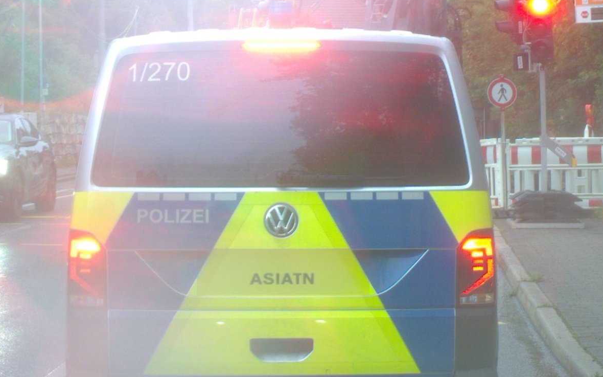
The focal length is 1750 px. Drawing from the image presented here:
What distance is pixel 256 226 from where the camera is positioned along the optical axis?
7011 millimetres

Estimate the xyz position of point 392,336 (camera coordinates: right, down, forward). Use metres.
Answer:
(0.36, 0.59, 7.01)

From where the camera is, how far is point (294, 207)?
6980mm

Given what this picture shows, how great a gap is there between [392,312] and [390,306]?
3 cm

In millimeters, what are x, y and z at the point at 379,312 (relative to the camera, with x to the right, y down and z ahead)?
(312, 491, 7016)

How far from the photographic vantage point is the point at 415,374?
703 cm

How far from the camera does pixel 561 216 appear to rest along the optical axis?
22.2m

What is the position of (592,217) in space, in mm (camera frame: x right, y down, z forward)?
(3675, 362, 22181)

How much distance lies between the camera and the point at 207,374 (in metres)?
7.00

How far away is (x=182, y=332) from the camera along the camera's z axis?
7012mm

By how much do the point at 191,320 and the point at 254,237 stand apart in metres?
0.42

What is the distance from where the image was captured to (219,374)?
6991 mm

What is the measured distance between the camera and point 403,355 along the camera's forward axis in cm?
703

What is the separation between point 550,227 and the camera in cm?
2216

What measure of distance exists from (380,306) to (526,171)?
1740 centimetres
